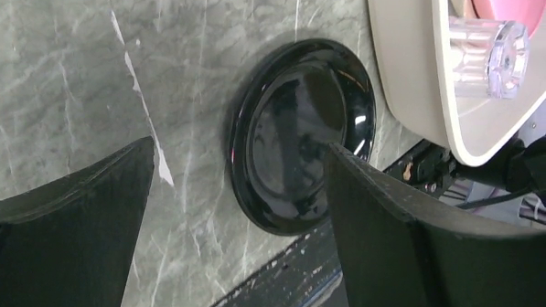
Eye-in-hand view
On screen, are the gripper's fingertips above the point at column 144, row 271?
yes
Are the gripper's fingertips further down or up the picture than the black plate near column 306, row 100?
down
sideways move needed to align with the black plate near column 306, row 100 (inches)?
right by 1.8
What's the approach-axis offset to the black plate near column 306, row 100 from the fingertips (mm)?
94
